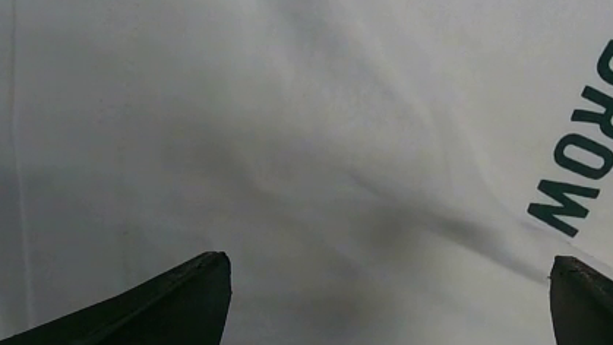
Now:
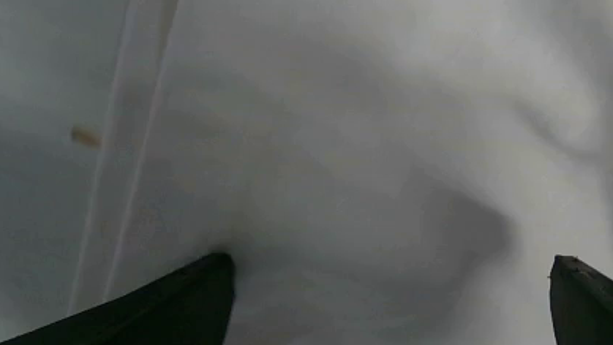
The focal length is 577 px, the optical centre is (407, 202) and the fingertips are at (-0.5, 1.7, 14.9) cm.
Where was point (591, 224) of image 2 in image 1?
[445, 222]
